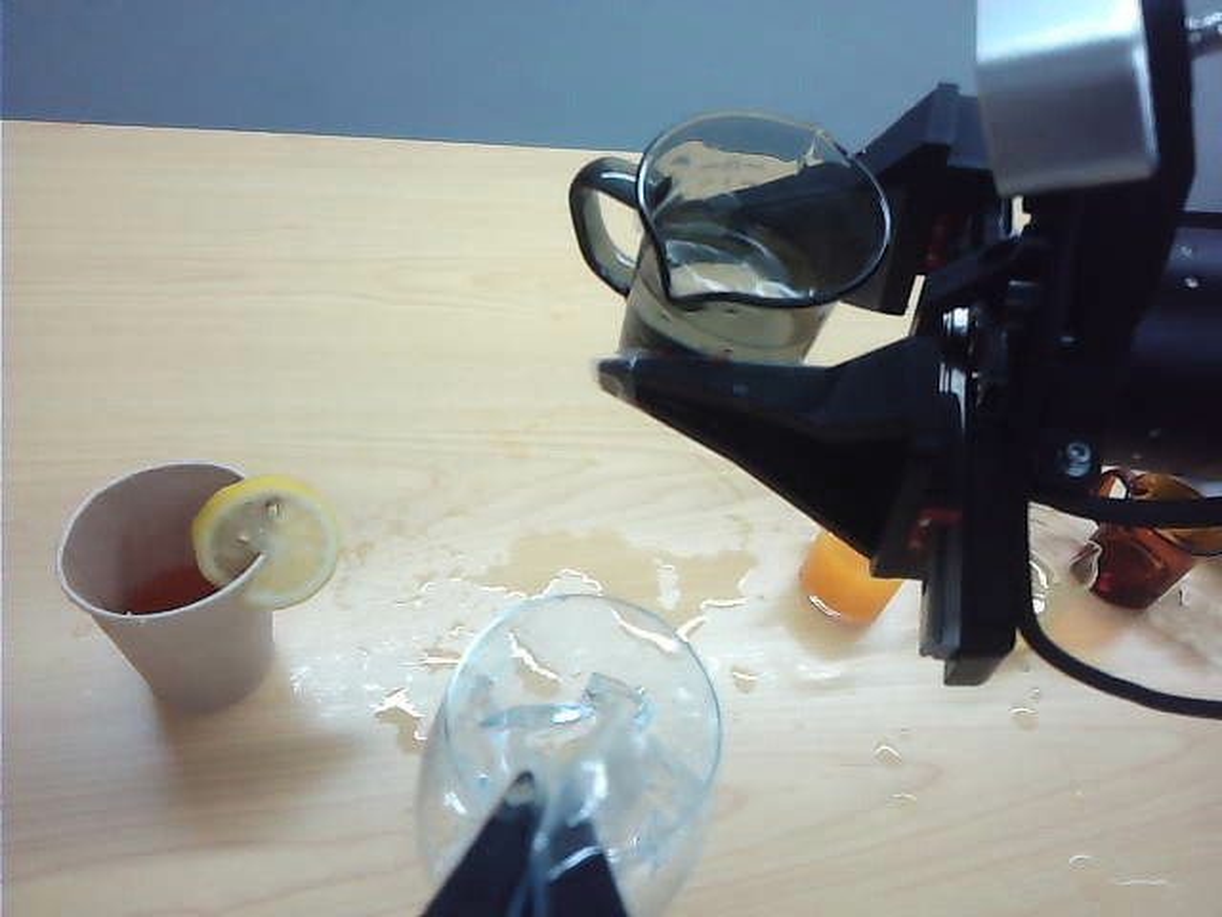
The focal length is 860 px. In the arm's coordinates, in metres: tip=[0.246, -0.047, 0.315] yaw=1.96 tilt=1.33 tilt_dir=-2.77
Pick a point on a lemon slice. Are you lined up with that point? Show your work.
Lemon slice: pixel (273, 516)
Spot straight below the gripper: below the image
Gap right in the image ~ -0.112 m
Gap up in the image ~ 0.184 m
Image right, in the arm's axes = (cos(yaw), sin(yaw)) = (cos(1.96), sin(1.96)) = (-0.379, 0.925)
Image up, in the arm's axes = (-sin(yaw), cos(yaw)) = (-0.925, -0.379)
Move = gap right * image right + gap up * image up = -0.112 * (-0.379, 0.925) + 0.184 * (-0.925, -0.379) = (-0.128, -0.173) m
New position = tip + move = (0.246, -0.047) + (-0.128, -0.173) = (0.118, -0.220) m
Distance to move = sqrt((-0.128)**2 + (-0.173)**2) = 0.215 m
Lined up (within 0.02 m)? 0.215 >= 0.02, so no
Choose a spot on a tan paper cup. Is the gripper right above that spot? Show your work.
Tan paper cup: pixel (201, 654)
Spot straight below the gripper: below the image
Gap right in the image ~ -0.136 m
Gap up in the image ~ 0.152 m
Image right, in the arm's axes = (cos(yaw), sin(yaw)) = (cos(1.96), sin(1.96)) = (-0.379, 0.925)
Image up, in the arm's axes = (-sin(yaw), cos(yaw)) = (-0.925, -0.379)
Move = gap right * image right + gap up * image up = -0.136 * (-0.379, 0.925) + 0.152 * (-0.925, -0.379) = (-0.089, -0.183) m
New position = tip + move = (0.246, -0.047) + (-0.089, -0.183) = (0.157, -0.230) m
Distance to move = sqrt((-0.089)**2 + (-0.183)**2) = 0.203 m
Lined up (within 0.02 m)? 0.203 >= 0.02, so no
